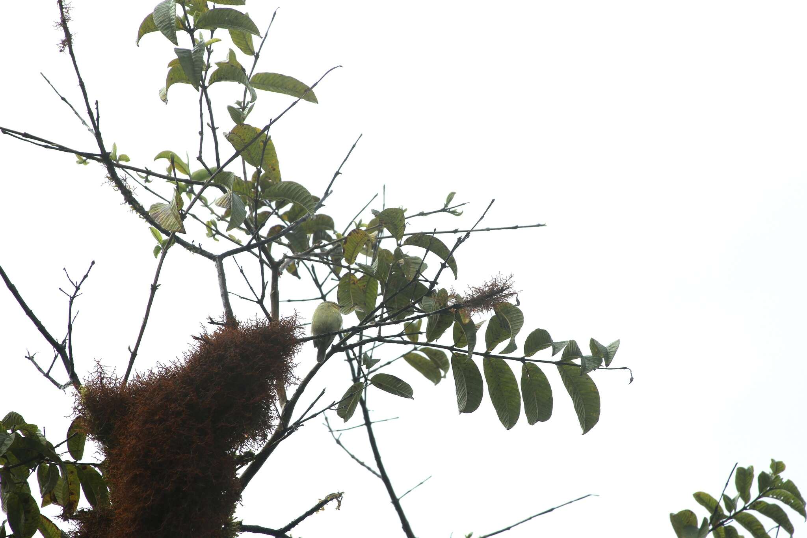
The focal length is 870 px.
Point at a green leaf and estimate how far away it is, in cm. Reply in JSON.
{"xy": [502, 390], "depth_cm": 143.8}
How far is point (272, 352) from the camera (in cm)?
129.7
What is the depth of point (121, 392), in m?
1.331
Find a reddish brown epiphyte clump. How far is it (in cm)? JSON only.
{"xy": [488, 294], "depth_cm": 133.3}
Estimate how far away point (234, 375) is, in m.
1.270
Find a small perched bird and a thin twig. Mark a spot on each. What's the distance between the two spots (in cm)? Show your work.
Small perched bird: at (325, 326), depth ~ 149.6 cm
Thin twig: at (147, 312), depth ~ 153.0 cm
Difference across the image ~ 31.7 cm
Depth difference = 153.0 - 149.6 = 3.4 cm
Distance = sqrt(difference across the image**2 + depth difference**2) = sqrt(31.7**2 + 3.4**2) = 31.9 cm
